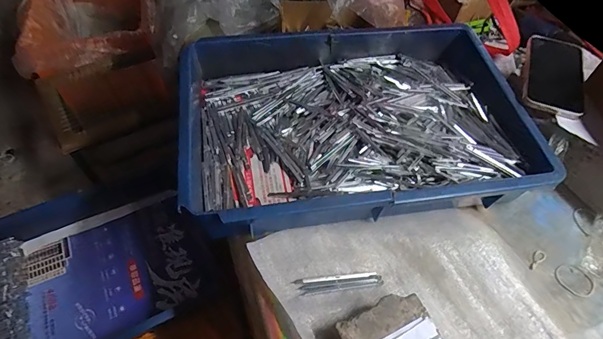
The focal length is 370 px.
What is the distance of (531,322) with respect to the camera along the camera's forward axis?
382mm

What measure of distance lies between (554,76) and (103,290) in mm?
758

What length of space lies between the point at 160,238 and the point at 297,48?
0.42m

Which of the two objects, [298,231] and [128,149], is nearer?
[298,231]

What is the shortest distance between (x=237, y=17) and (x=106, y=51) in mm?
512

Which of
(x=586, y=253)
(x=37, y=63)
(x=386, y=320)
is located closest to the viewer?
(x=386, y=320)

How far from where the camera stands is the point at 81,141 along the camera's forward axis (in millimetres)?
757

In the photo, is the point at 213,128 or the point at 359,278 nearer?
the point at 359,278

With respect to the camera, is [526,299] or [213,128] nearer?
[526,299]

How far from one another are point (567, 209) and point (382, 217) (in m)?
0.24

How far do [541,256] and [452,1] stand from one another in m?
0.43

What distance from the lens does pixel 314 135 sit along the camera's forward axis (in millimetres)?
496

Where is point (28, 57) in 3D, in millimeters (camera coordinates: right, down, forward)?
(-676, -276, 916)

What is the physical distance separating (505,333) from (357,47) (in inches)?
15.95

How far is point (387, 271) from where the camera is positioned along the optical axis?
0.42 meters

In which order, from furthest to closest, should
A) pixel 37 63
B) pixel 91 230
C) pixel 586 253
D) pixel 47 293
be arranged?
pixel 37 63, pixel 91 230, pixel 47 293, pixel 586 253

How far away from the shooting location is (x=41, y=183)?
3.390 feet

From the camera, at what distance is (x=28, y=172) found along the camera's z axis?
102.8 centimetres

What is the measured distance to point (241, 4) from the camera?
63.1 cm

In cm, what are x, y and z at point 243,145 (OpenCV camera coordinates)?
(-7.7, -3.1, 48.9)

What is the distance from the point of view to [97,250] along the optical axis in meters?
0.68

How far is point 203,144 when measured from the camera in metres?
0.47

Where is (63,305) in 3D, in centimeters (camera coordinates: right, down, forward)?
(-39.9, 22.8, 61.9)
